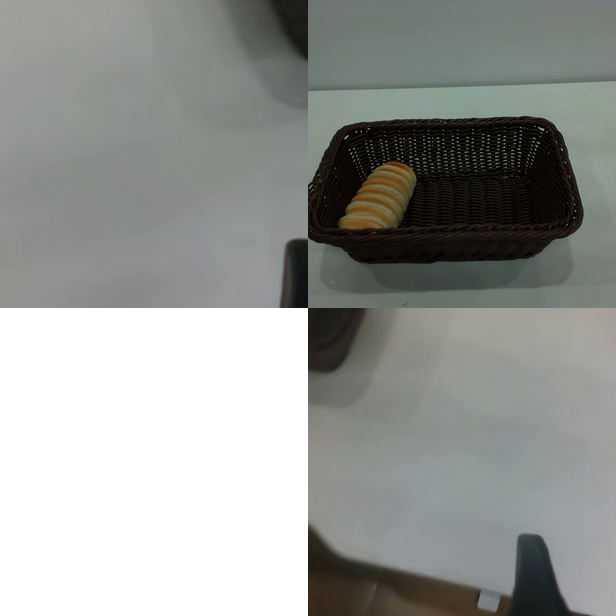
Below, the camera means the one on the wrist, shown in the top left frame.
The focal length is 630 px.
**Question:** Is it the case that the point at (239, 28) is closer to the camera than the point at (214, 255)? (yes/no)
**Answer:** no

**Question:** how far is the point at (8, 104) from the point at (67, 231) in real life
[inches] Use a full sentence.
**Answer:** The distance separating the point at (67, 231) and the point at (8, 104) is roughly 4.3 inches.

**Question:** Depth reading at the point at (67, 231), in inches? Use a full sentence.
**Answer:** The photo places the point at (67, 231) at a depth of 17.3 inches.

